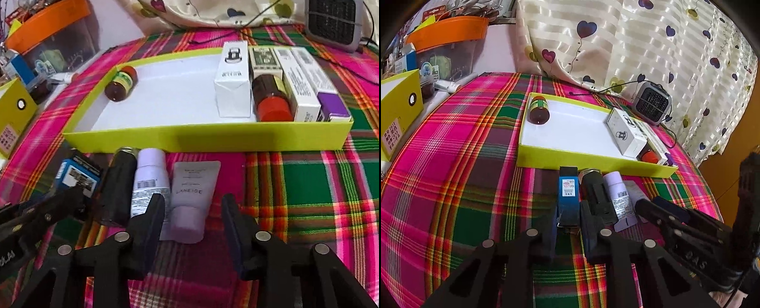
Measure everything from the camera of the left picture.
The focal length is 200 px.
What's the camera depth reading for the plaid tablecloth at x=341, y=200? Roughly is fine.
Somewhere near 11 centimeters.

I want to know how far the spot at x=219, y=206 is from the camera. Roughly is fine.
Roughly 13 centimeters from the viewpoint.

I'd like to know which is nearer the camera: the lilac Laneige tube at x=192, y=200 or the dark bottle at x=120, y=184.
The lilac Laneige tube.

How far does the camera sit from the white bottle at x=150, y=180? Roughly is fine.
It's roughly 14 centimeters from the lens.

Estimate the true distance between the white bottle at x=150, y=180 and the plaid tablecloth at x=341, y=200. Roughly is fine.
Around 14 centimeters.

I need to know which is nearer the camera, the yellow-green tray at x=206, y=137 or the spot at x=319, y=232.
The spot at x=319, y=232, I think.

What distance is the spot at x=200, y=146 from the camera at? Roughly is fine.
Roughly 16 centimeters from the viewpoint.

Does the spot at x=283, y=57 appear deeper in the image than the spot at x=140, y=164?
yes

